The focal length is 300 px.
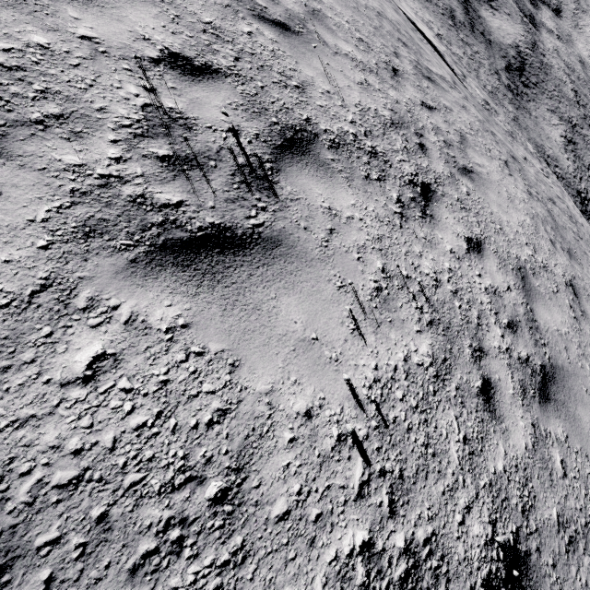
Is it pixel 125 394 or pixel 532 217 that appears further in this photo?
pixel 532 217

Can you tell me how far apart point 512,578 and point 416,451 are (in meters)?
1.07

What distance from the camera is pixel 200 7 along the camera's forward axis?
10.5 ft

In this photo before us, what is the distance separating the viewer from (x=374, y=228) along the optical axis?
3107mm

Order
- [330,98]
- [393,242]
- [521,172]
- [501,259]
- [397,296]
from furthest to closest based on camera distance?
1. [521,172]
2. [501,259]
3. [330,98]
4. [393,242]
5. [397,296]

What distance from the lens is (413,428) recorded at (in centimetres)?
215

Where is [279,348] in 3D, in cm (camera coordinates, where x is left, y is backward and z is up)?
(10, -189, -35)

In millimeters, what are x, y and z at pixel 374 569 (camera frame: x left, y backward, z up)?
(-435, -1608, -1495)

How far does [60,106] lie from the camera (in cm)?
187

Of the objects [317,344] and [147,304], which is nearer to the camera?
[147,304]

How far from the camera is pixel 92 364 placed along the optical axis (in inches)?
53.7

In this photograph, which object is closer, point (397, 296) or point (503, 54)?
point (397, 296)

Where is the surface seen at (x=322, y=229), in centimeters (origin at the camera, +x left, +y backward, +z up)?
(-25, -266, 59)

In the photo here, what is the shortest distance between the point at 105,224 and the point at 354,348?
5.93ft

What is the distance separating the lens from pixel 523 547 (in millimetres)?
2197

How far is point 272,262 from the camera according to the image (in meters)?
2.19

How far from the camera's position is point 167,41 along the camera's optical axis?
105 inches

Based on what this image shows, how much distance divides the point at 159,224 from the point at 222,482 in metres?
1.51

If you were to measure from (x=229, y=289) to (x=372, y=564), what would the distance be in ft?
5.76

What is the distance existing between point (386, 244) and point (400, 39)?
948 cm

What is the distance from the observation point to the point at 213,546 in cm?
131

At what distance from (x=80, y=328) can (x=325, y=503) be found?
61.4 inches

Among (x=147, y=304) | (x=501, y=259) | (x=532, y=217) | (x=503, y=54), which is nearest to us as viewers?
(x=147, y=304)
